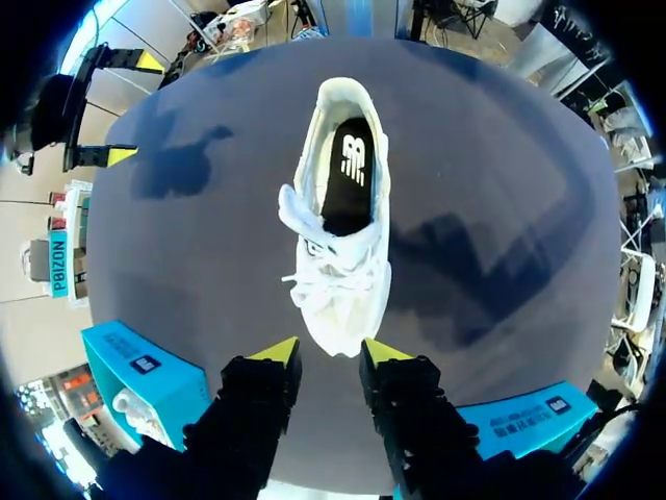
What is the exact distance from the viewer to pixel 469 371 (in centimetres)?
24.8

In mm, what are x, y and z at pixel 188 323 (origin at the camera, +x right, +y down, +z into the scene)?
(-250, 120, 315)

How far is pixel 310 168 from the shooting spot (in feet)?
0.657

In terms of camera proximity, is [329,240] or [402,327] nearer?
[329,240]

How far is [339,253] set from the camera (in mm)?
170

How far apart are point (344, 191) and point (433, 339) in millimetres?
221

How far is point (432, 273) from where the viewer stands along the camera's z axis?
25.6 cm

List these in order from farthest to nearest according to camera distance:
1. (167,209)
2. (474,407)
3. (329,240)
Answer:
(167,209) > (474,407) > (329,240)

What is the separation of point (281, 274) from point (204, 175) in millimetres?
212

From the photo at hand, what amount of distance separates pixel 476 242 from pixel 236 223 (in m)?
0.332

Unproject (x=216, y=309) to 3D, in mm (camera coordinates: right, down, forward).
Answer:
(-179, 85, 303)

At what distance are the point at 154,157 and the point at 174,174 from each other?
0.352 feet

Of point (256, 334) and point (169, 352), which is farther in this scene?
point (169, 352)

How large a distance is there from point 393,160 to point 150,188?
0.462m

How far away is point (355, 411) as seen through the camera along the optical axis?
0.903 feet

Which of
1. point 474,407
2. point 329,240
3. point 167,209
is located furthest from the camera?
point 167,209

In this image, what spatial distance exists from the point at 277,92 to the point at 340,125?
0.532 feet

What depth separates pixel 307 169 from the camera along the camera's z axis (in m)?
0.188

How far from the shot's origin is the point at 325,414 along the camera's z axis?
0.282 m

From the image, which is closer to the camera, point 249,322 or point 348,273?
point 348,273

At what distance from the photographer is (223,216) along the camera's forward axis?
29.7 cm

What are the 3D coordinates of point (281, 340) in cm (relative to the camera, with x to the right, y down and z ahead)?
(-7.0, 11.9, 28.8)

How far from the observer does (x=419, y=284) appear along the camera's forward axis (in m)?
0.259
